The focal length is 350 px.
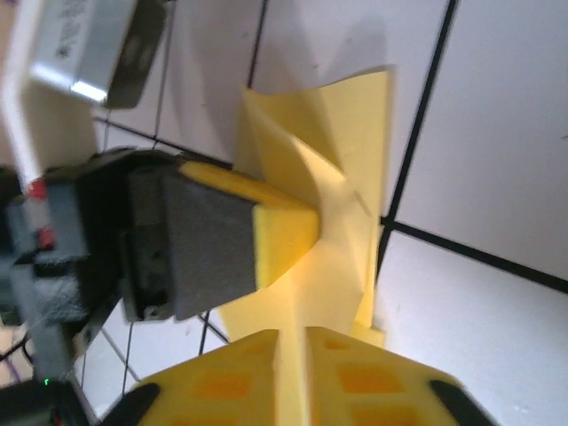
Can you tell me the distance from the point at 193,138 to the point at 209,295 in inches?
5.08

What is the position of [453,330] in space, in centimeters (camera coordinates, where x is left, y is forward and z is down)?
(-5.9, 12.0, 3.9)

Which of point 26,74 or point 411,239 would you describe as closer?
point 26,74

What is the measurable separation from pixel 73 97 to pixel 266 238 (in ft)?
0.280

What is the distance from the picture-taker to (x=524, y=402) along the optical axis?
0.349 ft

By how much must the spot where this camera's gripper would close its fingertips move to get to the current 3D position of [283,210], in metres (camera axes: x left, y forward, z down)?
(0.002, 0.042, -0.037)

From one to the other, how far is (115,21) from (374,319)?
139mm

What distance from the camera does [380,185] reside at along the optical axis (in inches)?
5.44

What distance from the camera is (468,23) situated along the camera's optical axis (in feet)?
0.377

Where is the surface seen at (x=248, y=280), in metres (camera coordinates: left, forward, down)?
(0.014, 0.134, 0.024)

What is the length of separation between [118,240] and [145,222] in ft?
0.037

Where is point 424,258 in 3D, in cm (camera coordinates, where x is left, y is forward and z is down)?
(-5.1, 12.7, 1.5)

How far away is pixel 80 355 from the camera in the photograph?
11.4 centimetres

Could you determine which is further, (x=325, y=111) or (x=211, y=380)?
(x=325, y=111)

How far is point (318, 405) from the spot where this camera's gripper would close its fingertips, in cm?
3.6

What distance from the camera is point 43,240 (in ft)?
0.336

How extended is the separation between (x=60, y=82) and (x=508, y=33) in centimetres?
13.9

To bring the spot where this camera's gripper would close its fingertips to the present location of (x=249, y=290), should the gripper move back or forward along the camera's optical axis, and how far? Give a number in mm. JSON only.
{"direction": "forward", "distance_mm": 42}

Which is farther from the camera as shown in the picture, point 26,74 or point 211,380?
point 26,74

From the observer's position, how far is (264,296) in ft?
0.599

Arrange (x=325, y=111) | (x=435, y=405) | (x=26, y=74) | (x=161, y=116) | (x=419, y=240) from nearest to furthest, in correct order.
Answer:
(x=435, y=405)
(x=26, y=74)
(x=419, y=240)
(x=325, y=111)
(x=161, y=116)

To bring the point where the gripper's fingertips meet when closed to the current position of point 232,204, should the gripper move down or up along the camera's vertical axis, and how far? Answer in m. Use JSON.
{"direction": "up", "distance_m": 0.039}

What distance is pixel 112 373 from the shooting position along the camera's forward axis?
333mm

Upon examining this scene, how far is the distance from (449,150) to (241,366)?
9.8 centimetres

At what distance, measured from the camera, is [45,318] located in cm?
10.4

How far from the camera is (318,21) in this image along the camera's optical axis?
0.517 ft

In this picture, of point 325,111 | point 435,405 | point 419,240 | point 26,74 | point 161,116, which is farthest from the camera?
point 161,116
